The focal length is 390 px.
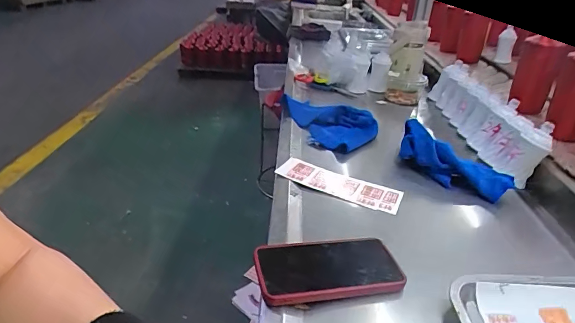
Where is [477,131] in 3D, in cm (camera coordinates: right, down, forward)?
(42.3, -6.6, 87.8)

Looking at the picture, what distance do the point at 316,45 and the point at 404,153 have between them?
1.045 metres

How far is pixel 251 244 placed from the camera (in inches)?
63.78

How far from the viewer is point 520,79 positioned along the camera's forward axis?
40.33 inches

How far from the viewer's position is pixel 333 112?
90.1cm

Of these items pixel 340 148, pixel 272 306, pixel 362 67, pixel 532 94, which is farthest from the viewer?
pixel 362 67

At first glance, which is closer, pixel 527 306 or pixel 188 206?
pixel 527 306

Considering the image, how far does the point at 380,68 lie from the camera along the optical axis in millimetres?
1146

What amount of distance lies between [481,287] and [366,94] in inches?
31.32

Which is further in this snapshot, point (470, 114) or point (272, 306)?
point (470, 114)

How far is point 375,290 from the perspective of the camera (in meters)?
0.444

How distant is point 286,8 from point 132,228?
1643 mm

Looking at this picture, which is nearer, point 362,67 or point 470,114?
point 470,114

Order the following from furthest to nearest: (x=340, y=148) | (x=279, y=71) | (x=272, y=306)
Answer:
(x=279, y=71) > (x=340, y=148) > (x=272, y=306)

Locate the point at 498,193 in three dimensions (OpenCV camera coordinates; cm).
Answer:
(36.0, 5.5, 67.3)

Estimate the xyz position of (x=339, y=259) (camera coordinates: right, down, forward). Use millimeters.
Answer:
(62, 117, 473)

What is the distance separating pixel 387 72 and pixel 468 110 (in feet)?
0.861

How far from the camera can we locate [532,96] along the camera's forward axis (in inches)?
39.19

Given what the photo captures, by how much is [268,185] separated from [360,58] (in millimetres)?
908

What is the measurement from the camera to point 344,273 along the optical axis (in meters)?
0.458

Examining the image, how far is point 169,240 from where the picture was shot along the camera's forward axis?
1.639 metres

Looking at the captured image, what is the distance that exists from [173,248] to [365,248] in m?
1.253

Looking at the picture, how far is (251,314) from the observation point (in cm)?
73.2
